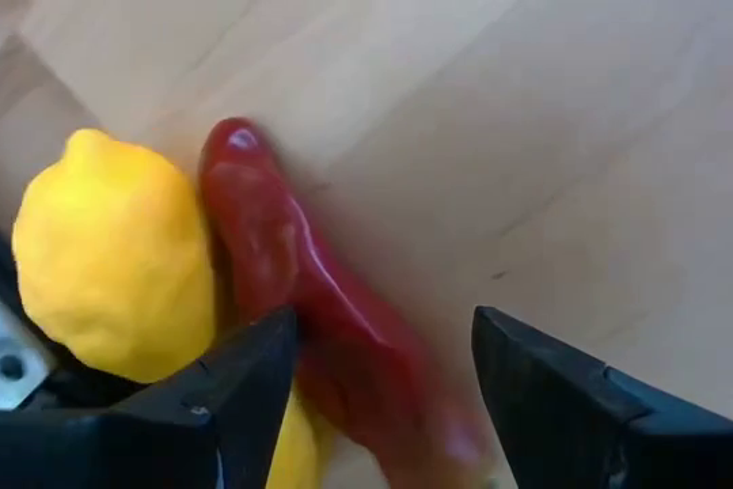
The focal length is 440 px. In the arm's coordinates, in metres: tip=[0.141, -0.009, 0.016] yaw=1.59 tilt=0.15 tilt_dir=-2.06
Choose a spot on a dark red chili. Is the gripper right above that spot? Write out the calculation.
Dark red chili: at (314, 306)
Spot straight below the gripper: (372, 308)
Error right in the image: about -0.015 m
Error up in the image: about 0.000 m
Image right, in the arm's axes = (cos(yaw), sin(yaw)) = (cos(1.59), sin(1.59)) = (-0.019, 1.000)
Image up, in the arm's axes = (-sin(yaw), cos(yaw)) = (-1.000, -0.019)
Move = error right * image right + error up * image up = -0.015 * (-0.019, 1.000) + 0.000 * (-1.000, -0.019) = (0.000, -0.015) m
Goal = tip + move = (0.141, -0.009) + (0.000, -0.015) = (0.141, -0.024) m
Distance to move = sqrt(0.000^2 + (-0.015)^2) = 0.015 m
Lined up (within 0.02 m)? 0.015 < 0.02, so yes
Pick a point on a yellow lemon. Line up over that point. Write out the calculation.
Yellow lemon: at (116, 258)
Spot straight below the gripper: (372, 308)
Error right in the image: about -0.063 m
Error up in the image: about 0.016 m
Image right, in the arm's axes = (cos(yaw), sin(yaw)) = (cos(1.59), sin(1.59)) = (-0.019, 1.000)
Image up, in the arm's axes = (-sin(yaw), cos(yaw)) = (-1.000, -0.019)
Move = error right * image right + error up * image up = -0.063 * (-0.019, 1.000) + 0.016 * (-1.000, -0.019) = (-0.015, -0.063) m
Goal = tip + move = (0.141, -0.009) + (-0.015, -0.063) = (0.126, -0.072) m
Distance to move = sqrt((-0.015)^2 + (-0.063)^2) = 0.065 m
Lined up before the move (within 0.02 m)? 0.065 >= 0.02, so no
